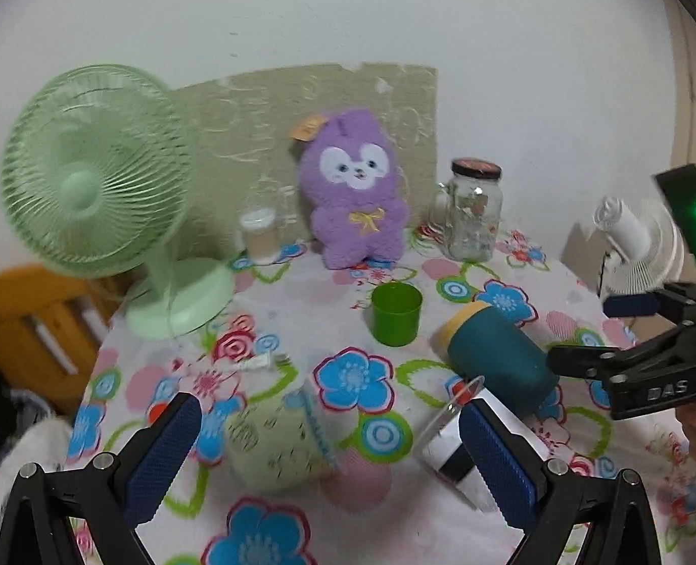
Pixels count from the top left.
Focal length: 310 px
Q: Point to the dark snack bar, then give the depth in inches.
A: can't see any dark snack bar
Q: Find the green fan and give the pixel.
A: (98, 176)
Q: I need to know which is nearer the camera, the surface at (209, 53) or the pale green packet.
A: the pale green packet
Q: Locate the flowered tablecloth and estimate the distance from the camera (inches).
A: (376, 535), 6 inches
